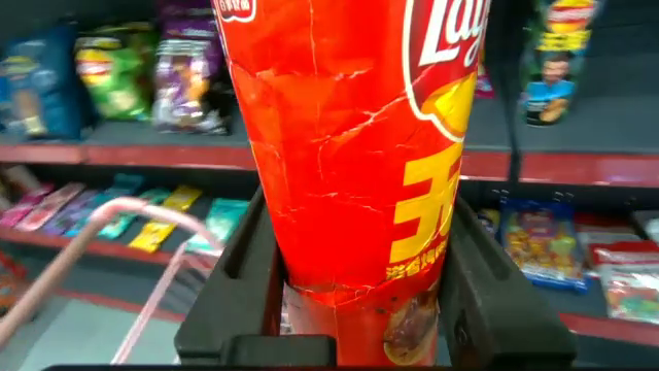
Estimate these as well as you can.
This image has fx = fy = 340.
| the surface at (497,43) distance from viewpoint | 0.628m. |
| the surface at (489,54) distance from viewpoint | 0.628m. |
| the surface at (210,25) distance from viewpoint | 0.614m. |
